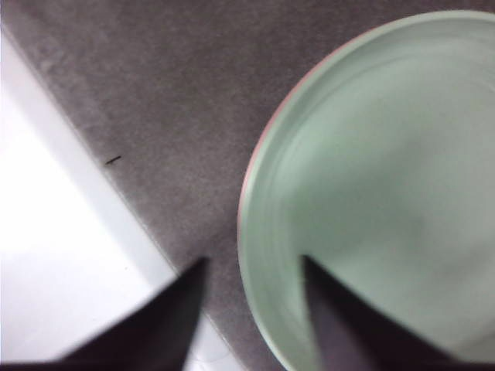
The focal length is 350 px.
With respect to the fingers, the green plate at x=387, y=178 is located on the right.
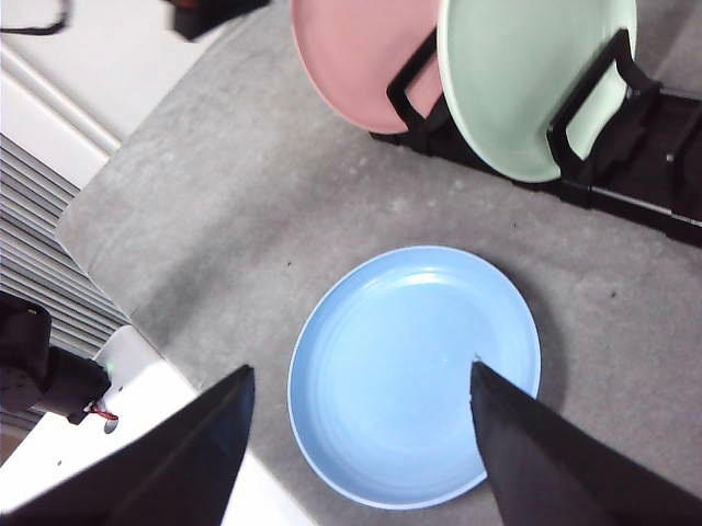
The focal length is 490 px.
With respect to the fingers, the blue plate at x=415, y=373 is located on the right.
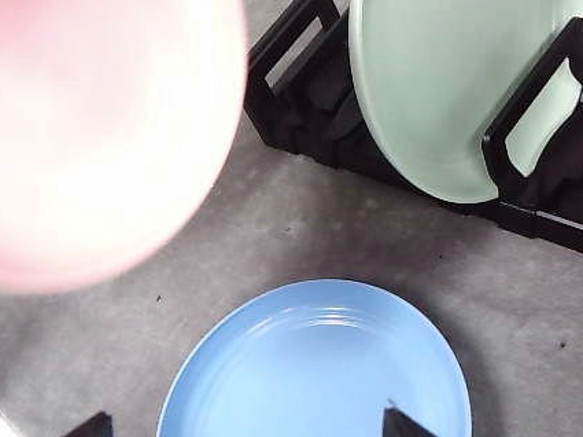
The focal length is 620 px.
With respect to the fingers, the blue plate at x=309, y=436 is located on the right.
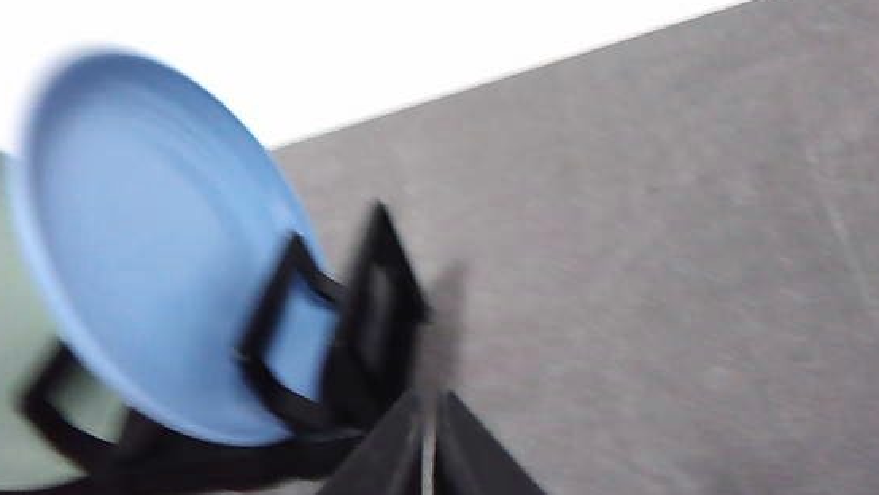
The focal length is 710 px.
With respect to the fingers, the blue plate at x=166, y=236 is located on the left.
